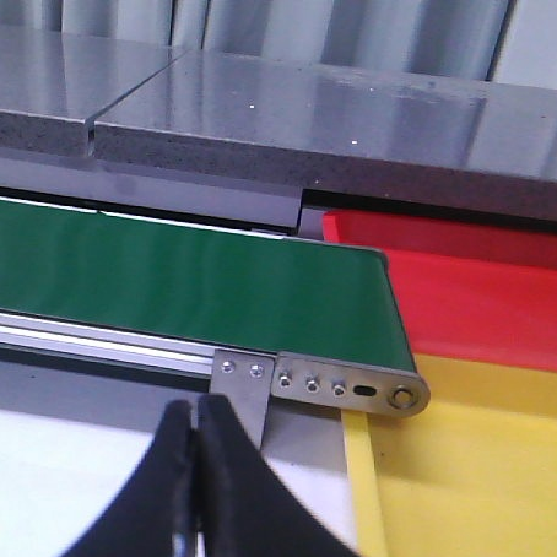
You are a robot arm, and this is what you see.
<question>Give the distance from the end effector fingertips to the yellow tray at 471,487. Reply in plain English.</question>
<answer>It measures 28 cm.</answer>
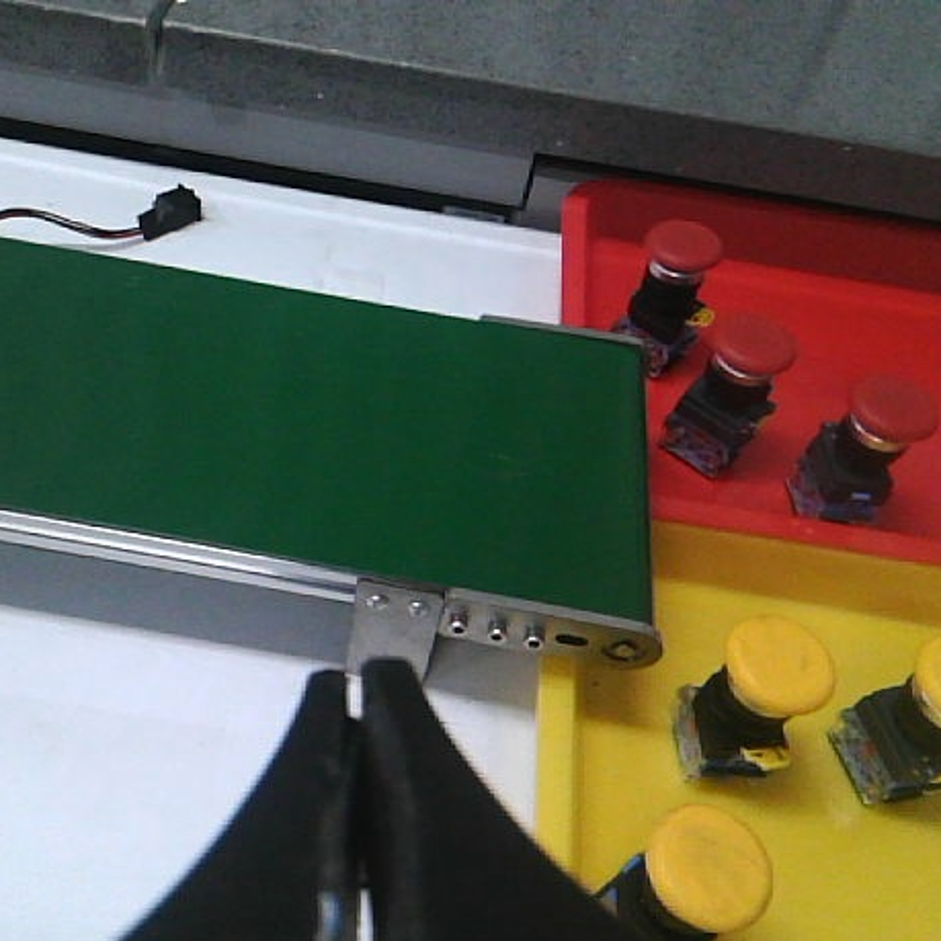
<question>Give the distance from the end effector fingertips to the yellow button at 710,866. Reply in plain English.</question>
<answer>It measures 23 cm.</answer>
